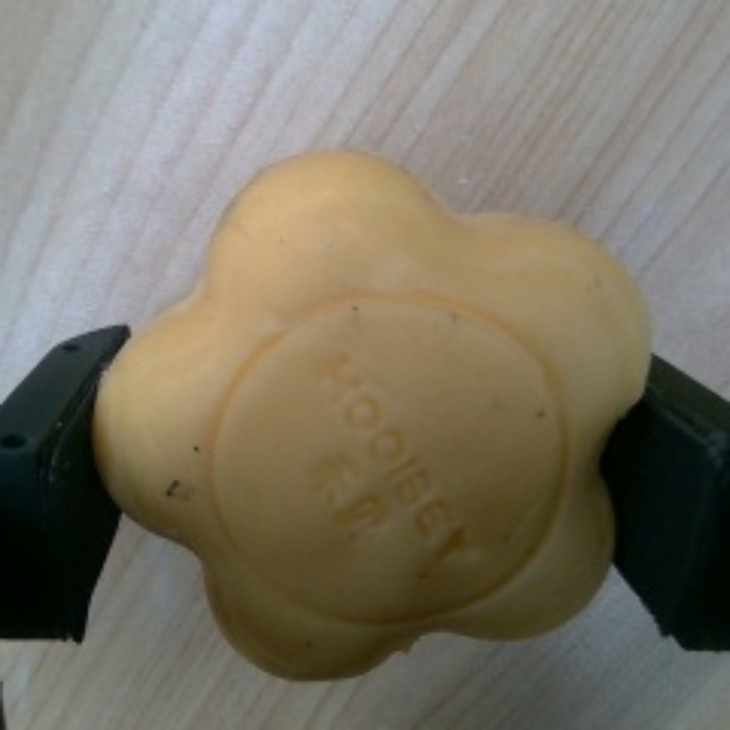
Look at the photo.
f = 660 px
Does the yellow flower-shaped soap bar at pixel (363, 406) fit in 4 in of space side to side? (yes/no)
Yes.

